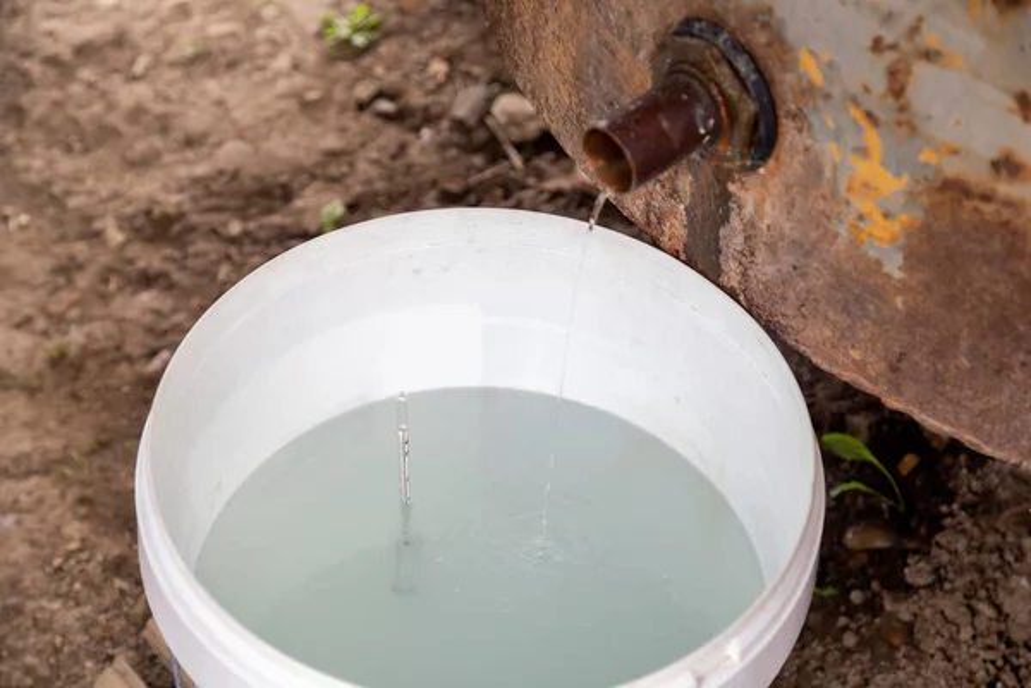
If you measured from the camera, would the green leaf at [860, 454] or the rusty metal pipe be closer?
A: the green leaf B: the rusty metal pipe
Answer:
B: the rusty metal pipe
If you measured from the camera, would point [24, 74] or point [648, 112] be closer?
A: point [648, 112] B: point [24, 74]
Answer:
A: point [648, 112]
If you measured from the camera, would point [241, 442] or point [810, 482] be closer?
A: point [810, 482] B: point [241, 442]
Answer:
A: point [810, 482]
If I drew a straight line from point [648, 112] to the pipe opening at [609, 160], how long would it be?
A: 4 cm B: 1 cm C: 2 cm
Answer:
A: 4 cm
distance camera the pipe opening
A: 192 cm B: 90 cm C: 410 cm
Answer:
B: 90 cm
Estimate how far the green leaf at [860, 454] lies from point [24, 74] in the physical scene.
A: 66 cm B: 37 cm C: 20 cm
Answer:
A: 66 cm
